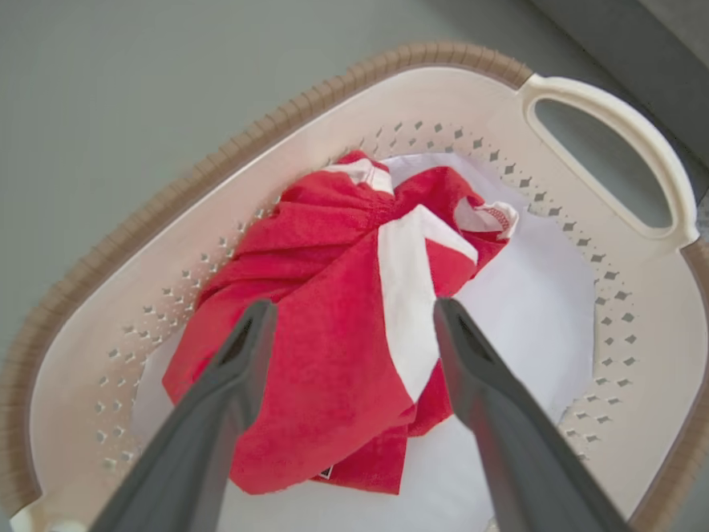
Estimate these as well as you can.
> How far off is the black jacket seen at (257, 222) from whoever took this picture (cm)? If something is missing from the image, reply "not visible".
not visible
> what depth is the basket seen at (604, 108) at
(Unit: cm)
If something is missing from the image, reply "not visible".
18.5 centimetres.
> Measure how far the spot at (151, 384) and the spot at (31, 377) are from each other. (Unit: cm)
7.8 centimetres.
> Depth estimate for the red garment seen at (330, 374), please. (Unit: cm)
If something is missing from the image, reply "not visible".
17.2 centimetres.
